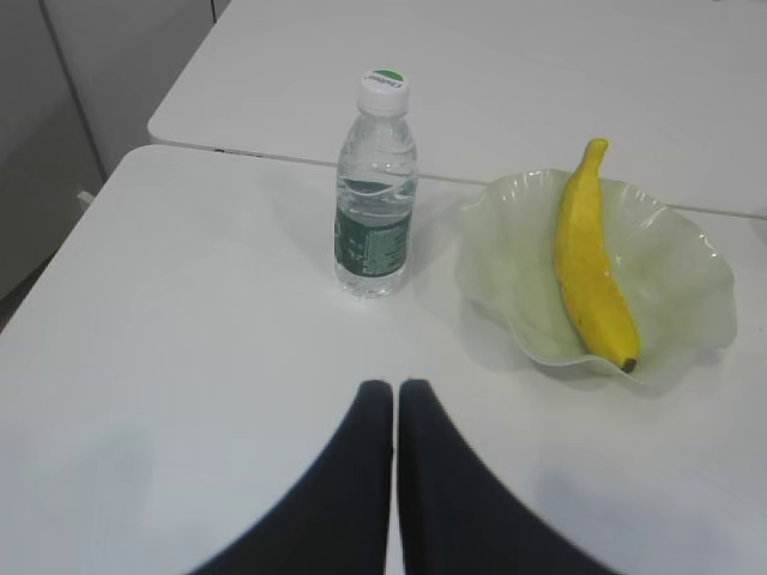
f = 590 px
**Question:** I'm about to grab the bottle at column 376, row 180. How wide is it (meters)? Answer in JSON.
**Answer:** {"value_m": 0.054}

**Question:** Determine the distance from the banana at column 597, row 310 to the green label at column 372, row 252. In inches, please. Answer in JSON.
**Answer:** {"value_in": 6.7}

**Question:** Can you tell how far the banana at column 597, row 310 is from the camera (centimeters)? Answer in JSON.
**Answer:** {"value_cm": 43.0}

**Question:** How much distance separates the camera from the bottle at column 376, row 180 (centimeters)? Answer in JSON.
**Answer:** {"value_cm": 39.2}

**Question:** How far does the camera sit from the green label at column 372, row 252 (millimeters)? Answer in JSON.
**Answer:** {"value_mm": 428}

